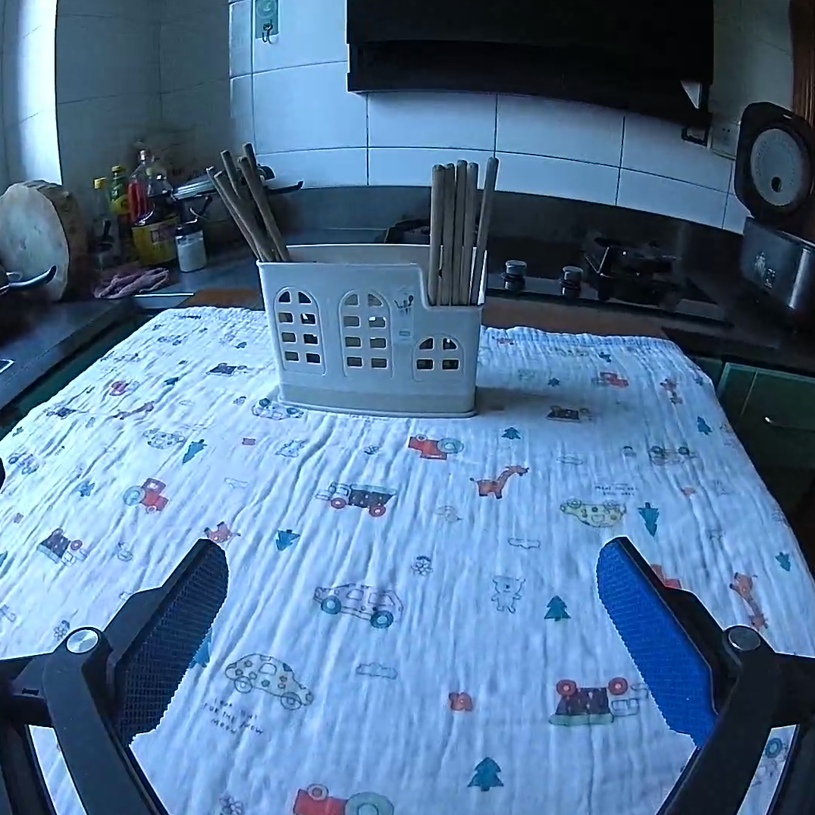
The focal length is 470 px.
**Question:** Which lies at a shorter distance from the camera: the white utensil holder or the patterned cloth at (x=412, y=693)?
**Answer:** patterned cloth

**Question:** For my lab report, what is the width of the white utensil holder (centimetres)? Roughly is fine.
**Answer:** 19

